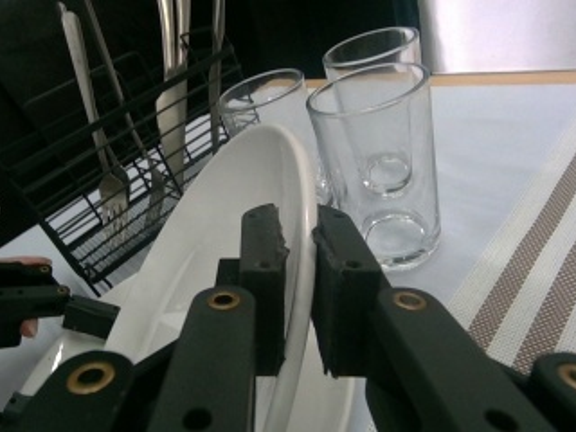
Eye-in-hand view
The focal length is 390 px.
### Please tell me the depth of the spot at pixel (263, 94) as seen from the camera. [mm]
295 mm

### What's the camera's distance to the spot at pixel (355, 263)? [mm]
78 mm

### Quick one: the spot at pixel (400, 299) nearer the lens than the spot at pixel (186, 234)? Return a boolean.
true

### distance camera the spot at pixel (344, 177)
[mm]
215 mm

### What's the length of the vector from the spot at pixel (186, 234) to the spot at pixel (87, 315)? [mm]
92 mm

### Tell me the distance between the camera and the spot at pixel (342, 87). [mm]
238 mm

